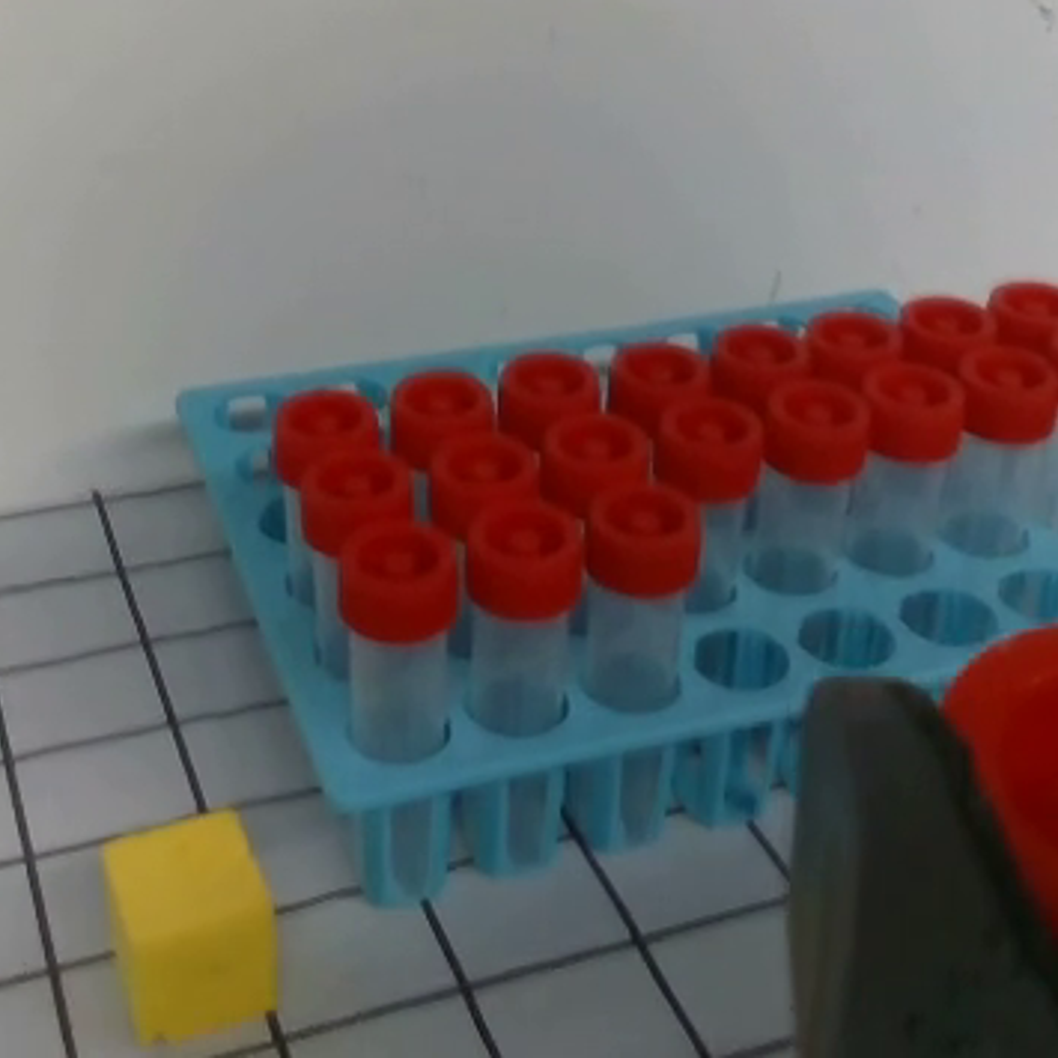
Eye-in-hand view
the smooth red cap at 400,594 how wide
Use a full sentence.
Measured across, the smooth red cap at 400,594 comes to 27 millimeters.

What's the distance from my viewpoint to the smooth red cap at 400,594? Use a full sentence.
The camera's distance to the smooth red cap at 400,594 comes out to 420 millimeters.

